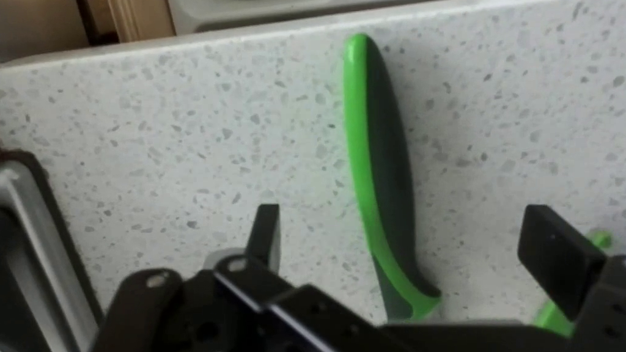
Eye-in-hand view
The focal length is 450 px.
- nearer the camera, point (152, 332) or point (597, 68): Point (152, 332).
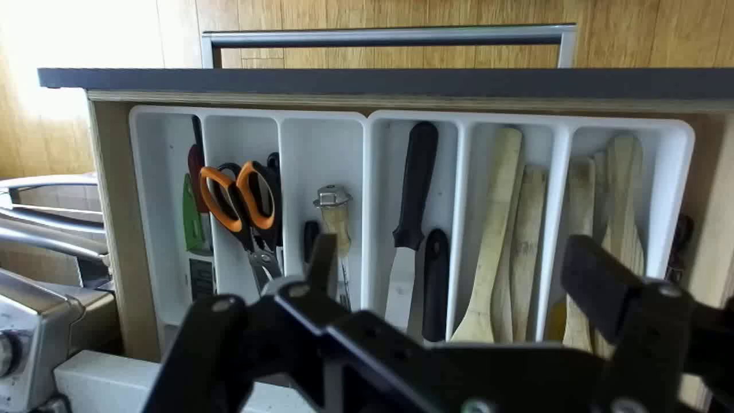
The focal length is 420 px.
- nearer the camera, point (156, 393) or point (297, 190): Point (156, 393).
